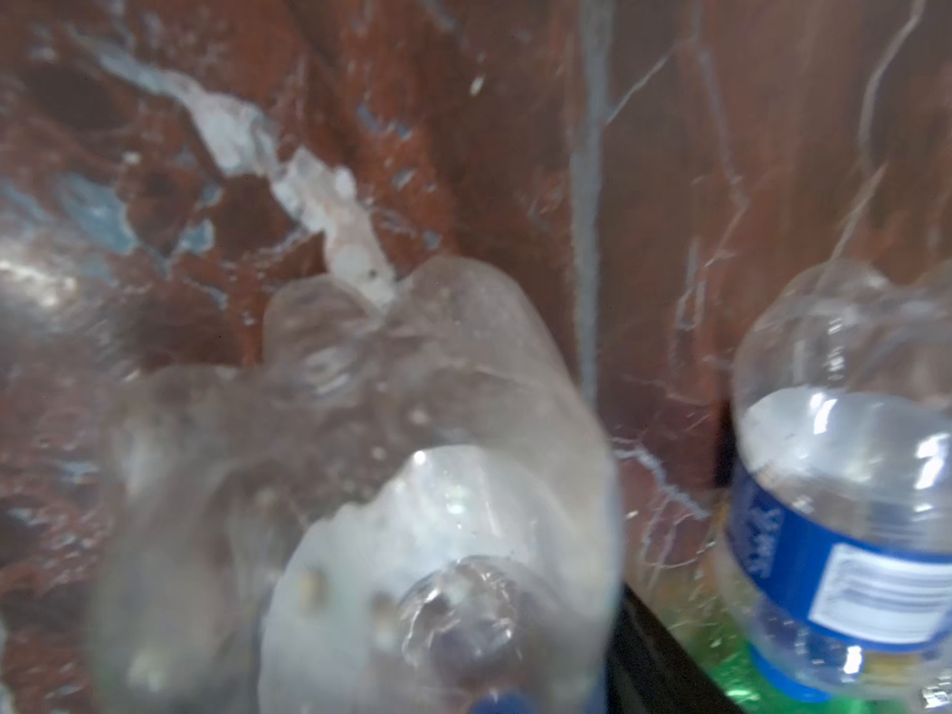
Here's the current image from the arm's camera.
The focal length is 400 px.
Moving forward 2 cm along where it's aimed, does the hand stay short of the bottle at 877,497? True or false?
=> false
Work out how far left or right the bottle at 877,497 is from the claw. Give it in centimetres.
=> 10.0 right
